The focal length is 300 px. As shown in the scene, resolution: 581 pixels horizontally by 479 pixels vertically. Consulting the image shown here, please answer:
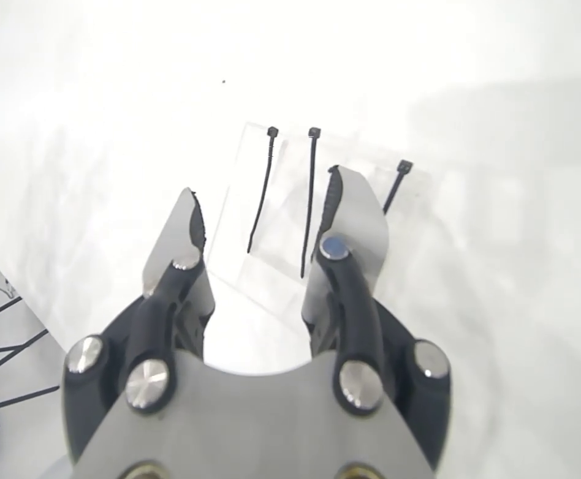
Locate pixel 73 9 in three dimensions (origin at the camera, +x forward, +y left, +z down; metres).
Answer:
(0.250, 0.245, -0.261)

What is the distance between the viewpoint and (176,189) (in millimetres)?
228

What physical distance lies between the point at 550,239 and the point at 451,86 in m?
0.080

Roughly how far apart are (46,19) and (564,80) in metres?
0.498

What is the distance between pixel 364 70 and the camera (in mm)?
144

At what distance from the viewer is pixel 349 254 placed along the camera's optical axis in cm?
7.4

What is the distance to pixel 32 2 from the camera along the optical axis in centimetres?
28.7

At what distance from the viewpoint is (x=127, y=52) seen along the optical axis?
0.225 metres

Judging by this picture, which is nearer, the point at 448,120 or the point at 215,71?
the point at 448,120

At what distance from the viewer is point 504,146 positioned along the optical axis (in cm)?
12.9

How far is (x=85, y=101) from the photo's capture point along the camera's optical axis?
0.269 m

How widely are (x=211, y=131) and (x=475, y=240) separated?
0.588 ft

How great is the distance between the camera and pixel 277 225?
7.43 inches

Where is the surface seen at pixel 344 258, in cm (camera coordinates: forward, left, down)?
(7.3, -1.4, 0.4)

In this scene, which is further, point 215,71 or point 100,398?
point 215,71

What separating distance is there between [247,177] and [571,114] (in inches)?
6.44

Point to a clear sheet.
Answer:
(281,217)
